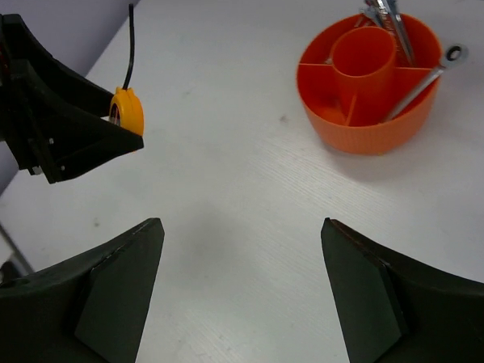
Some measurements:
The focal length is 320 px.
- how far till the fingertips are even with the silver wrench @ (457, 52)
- 20.5 cm from the fingertips.
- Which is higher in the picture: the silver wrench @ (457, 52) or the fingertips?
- In the picture, the silver wrench @ (457, 52) appears higher than the fingertips.
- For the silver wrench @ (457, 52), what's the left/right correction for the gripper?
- Should be 20.3 cm to the right.
